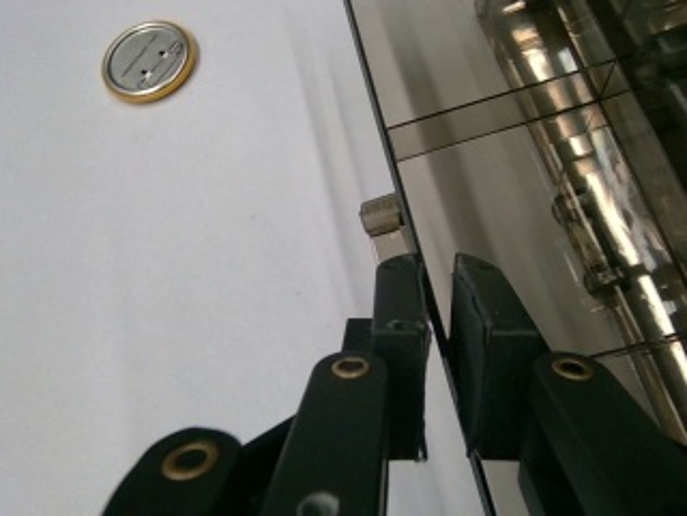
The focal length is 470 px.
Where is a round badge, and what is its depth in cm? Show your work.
Pixel: (151, 56)
Endpoints: (117, 93), (181, 29)
Apparent size = √((181 − 117)² + (93 − 29)²) = 91 px
True size ≈ 4.2 cm
Distance from the camera = focal length × true size / apparent size = 470 × 4.2 / 91 = 21.7 cm
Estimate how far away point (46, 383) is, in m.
0.172
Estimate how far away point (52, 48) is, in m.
0.228
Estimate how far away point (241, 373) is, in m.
0.164
